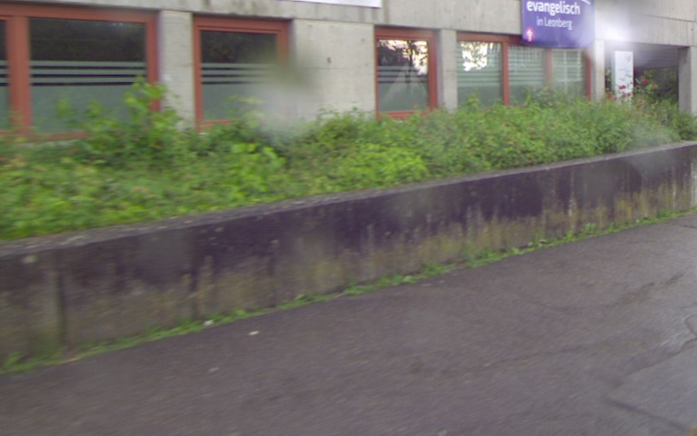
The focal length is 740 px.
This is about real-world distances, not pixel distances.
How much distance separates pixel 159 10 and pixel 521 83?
5895 millimetres

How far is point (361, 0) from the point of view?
28.3ft

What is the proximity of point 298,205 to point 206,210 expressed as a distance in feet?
2.03

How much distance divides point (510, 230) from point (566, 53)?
5.90 m

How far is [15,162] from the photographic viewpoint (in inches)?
217

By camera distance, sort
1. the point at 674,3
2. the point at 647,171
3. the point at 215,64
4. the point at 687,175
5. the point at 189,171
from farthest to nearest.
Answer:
the point at 674,3 > the point at 687,175 > the point at 647,171 > the point at 215,64 > the point at 189,171

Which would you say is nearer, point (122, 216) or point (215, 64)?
point (122, 216)

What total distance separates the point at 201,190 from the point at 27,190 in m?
1.05

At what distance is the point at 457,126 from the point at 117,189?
3.40 metres

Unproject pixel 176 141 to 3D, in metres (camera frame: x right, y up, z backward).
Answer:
(-1.31, 0.59, -6.00)

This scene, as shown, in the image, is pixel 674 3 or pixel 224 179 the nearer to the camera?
pixel 224 179

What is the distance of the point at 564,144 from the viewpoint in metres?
7.77

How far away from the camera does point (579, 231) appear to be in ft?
24.7

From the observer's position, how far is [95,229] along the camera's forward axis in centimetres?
466

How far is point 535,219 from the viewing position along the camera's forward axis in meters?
7.08

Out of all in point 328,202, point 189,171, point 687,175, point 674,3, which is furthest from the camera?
point 674,3

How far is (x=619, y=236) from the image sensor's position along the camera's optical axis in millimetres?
7338

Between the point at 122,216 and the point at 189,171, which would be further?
the point at 189,171

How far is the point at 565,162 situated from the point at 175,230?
420 centimetres

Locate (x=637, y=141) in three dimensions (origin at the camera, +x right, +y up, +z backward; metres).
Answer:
(3.57, 0.89, -8.69)

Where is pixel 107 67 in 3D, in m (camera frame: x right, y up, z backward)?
(-2.18, 1.34, -7.10)

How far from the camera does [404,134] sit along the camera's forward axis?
688 cm

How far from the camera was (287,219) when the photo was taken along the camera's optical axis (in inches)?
206
